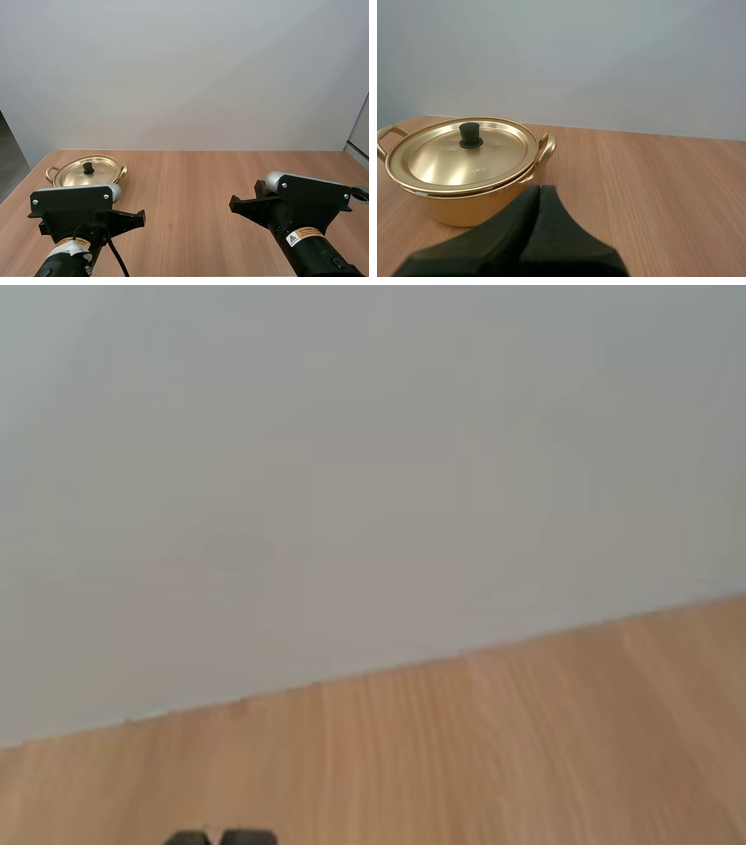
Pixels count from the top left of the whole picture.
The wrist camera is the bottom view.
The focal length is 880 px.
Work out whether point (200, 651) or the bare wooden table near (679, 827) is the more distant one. Point (200, 651)
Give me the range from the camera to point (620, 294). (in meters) 0.432 m
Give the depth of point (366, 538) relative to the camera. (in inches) 18.7 in
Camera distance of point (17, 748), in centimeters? 51.2 cm
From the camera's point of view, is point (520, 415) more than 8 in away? Yes
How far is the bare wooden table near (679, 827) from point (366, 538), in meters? 0.217 m
